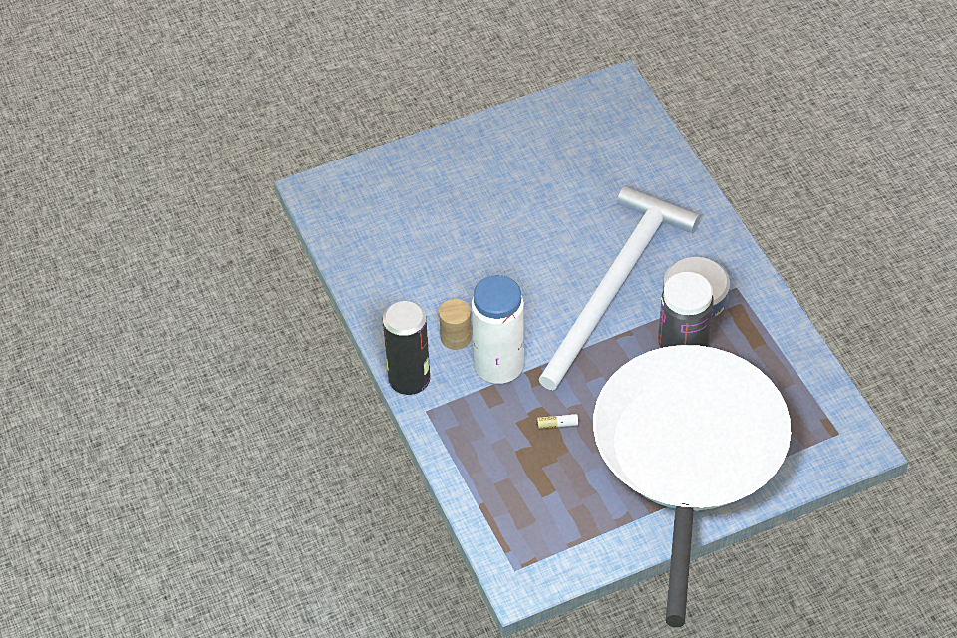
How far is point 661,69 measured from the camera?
13.052 feet

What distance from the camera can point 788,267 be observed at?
367.6 centimetres

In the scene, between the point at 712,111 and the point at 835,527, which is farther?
the point at 712,111

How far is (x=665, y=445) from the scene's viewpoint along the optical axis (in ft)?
8.352

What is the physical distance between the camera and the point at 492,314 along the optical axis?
2497 mm

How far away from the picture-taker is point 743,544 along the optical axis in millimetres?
3332

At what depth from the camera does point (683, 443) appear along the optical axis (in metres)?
2.547

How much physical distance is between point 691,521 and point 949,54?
184.6 centimetres

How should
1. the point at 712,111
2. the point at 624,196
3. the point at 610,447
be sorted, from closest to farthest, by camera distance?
the point at 610,447, the point at 624,196, the point at 712,111

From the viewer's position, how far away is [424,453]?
2552 mm

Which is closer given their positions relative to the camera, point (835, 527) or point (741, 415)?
point (741, 415)

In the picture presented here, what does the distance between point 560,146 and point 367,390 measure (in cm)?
82.6

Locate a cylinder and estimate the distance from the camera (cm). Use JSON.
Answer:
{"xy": [455, 324], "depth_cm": 260.4}

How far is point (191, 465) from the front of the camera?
3.449 meters

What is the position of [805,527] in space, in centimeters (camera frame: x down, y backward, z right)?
(33.9, -334.8, 53.1)

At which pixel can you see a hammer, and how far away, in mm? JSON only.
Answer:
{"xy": [616, 275], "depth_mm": 2682}

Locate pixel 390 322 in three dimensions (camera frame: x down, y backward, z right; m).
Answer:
(0.004, -2.508, -0.107)

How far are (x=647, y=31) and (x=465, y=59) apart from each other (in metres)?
0.363

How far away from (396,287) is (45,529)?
3.207 feet
